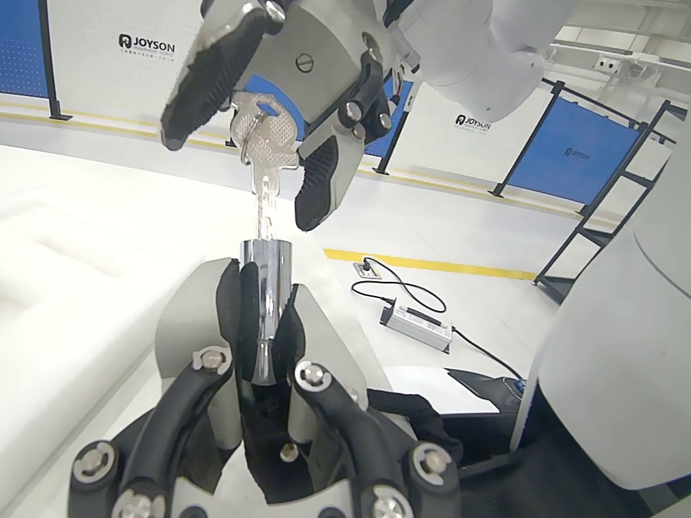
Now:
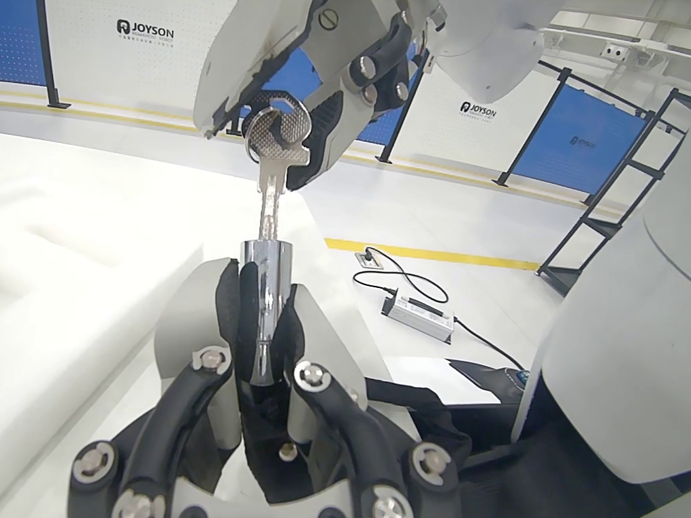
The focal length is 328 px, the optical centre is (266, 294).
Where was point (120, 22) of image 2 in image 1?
[121, 37]
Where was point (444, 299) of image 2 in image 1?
[442, 308]
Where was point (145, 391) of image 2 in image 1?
[149, 397]
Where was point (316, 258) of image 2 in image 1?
[315, 268]
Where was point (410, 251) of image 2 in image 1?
[407, 261]
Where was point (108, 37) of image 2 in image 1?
[110, 51]
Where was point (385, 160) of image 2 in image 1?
[382, 171]
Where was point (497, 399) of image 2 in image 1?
[495, 408]
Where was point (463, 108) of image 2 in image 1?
[458, 121]
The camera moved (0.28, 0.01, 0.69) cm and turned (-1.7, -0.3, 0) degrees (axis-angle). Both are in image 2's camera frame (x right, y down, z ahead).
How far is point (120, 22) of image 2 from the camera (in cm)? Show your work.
Match in image 1: (121, 37)
Lens distortion: too large to triangulate
Depth: about 220.7 cm
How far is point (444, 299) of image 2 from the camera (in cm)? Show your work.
Match in image 1: (442, 308)
Lens distortion: small
With the camera's turn undone = (442, 308) rotated by (1.7, 0.3, 0) degrees = (444, 298)
Disparity in y = 298 - 299 = -1 px, too small to triangulate
Depth: about 155.5 cm
